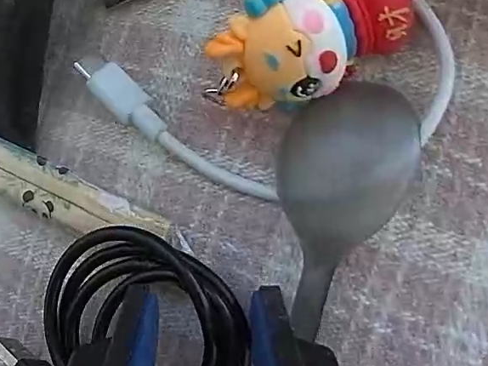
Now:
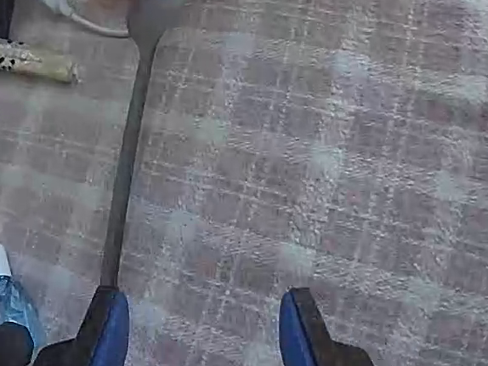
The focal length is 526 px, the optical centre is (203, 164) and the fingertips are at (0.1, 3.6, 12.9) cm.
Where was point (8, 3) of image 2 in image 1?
[32, 72]
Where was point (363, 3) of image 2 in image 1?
out of view
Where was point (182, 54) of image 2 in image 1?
[385, 265]
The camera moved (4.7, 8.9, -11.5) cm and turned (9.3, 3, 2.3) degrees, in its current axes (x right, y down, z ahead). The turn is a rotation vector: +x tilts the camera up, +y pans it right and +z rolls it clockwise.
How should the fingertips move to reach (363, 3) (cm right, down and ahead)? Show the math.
Same point in image 1: out of view, so can't triangulate
Depth by eye ~ 20.2 cm
Right of the camera ~ 6.6 cm
Down from the camera ~ -6.6 cm
From the fingertips = (right, down, depth) - fingertips = (6.6, -6.6, 20.2) - (0.1, 3.6, 12.9) = (6.5, -10.2, 7.3) cm
If I closed now, would that point be between the fingertips? no
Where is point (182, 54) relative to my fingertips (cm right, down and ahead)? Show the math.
Same point in image 1: (385, 265)
Lens distortion: noticeable, but triangulation still works here
Without the rotation = (385, 265) rotated by (-9.3, -3, -2.3) degrees = (368, 347)
Disparity in y = 347 - 54 = 293 px
Pixels from centre = 347 - 164 = 183 px
Depth = (focal length * move down - pixels from centre * move ahead) / disparity = (526 * 8.9 - 183 * (-11.5)) / 293 = (4681.4 - (-2104.5)) / 293 = 6785.9 / 293 = 23.2 cm
Right of the camera = (x - centre x) * depth / focal length = (182 - 203) * 23.2 / 526 = -0.9 cm
Down from the camera = (y - centre y) * depth / focal length = (54 - 164) * 23.2 / 526 = -4.9 cm
From the fingertips = (right, down, depth) - fingertips = (-0.9, -4.9, 23.2) - (0.1, 3.6, 12.9) = (-1.0, -8.5, 10.3) cm
If I closed now, would that point be between the fingertips? no
